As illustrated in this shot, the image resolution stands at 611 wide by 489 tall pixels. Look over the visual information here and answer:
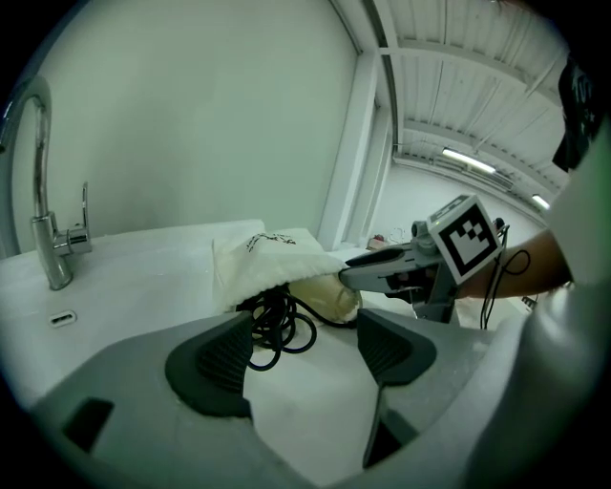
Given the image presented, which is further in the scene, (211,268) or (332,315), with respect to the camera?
(211,268)

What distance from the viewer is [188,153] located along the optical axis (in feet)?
1.018

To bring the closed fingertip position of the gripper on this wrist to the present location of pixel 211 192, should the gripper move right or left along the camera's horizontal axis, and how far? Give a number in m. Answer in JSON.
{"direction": "left", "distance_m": 0.326}

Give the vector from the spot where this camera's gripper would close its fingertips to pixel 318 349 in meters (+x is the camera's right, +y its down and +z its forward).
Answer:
(0.008, 0.092, 0.058)

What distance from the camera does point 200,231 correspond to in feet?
1.071

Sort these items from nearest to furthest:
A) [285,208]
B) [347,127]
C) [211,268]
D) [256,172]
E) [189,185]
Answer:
[211,268] → [189,185] → [256,172] → [285,208] → [347,127]

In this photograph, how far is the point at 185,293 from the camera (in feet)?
0.728

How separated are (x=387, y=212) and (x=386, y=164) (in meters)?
1.605

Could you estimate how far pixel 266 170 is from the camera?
58.3cm

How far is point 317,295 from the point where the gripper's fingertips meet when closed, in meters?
0.102

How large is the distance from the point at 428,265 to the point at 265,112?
2.290 ft

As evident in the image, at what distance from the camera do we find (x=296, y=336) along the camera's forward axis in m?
0.180

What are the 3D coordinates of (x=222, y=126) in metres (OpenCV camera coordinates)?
(-0.271, -0.373, 0.355)

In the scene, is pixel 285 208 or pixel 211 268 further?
pixel 285 208

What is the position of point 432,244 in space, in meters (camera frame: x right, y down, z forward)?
(0.142, 0.003, 0.132)

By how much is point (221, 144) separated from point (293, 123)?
0.398 m

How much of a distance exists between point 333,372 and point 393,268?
147 millimetres

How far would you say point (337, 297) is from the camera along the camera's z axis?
0.202 metres

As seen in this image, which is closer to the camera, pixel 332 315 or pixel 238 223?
pixel 332 315

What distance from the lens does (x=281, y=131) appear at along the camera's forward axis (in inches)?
21.82

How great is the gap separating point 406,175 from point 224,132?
4.395 meters

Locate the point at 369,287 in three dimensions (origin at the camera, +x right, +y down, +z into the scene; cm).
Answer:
(8.2, 6.0, 17.3)

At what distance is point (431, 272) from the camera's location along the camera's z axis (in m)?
0.137

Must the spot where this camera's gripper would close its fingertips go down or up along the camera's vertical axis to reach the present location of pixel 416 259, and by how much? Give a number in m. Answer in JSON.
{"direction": "up", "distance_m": 0.032}

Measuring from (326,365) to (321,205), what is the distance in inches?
43.25

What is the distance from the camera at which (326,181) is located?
1080 mm

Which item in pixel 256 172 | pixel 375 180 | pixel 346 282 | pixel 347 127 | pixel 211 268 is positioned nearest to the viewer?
pixel 346 282
